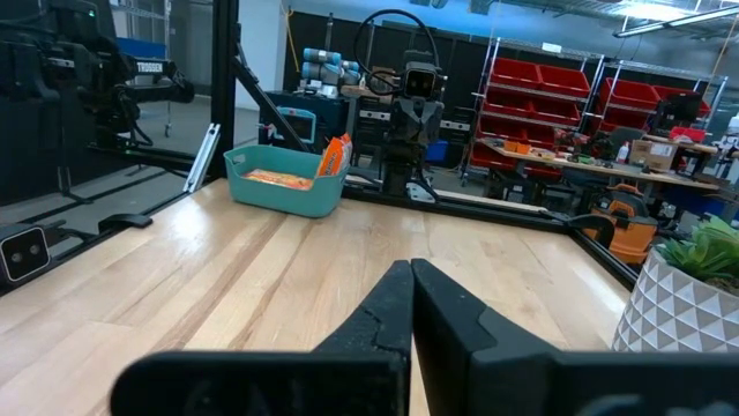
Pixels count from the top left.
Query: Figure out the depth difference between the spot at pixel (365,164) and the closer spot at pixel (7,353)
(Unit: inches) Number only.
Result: 109.8
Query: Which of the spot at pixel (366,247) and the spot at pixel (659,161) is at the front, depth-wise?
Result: spot at pixel (366,247)
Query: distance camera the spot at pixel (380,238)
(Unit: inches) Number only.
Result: 23.5
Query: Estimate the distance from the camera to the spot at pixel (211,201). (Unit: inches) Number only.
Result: 25.0
